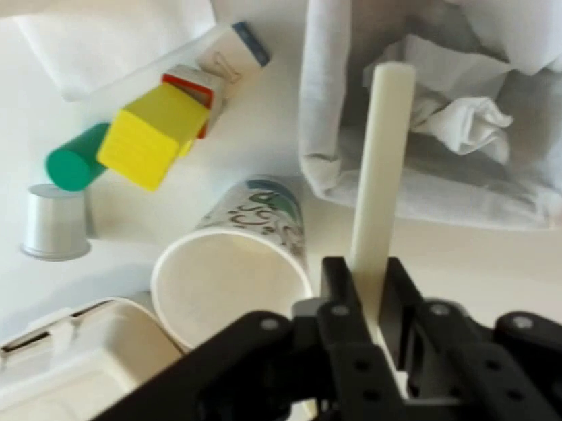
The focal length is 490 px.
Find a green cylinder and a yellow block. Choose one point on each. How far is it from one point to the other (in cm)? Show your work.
Green cylinder: pixel (75, 169), depth ≈ 30.8 cm
Yellow block: pixel (155, 126), depth ≈ 22.3 cm
Difference across the image ≈ 7.0 cm
Depth difference = 30.8 − 22.3 = 8.5 cm
Distance = √(difference across the image² + depth difference²) = √(7.0² + 8.5²) = 11.0 cm
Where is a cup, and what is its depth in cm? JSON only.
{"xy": [54, 243], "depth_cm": 36.7}
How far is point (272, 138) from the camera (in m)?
0.342
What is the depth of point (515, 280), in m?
0.369
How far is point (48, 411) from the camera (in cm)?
40.1
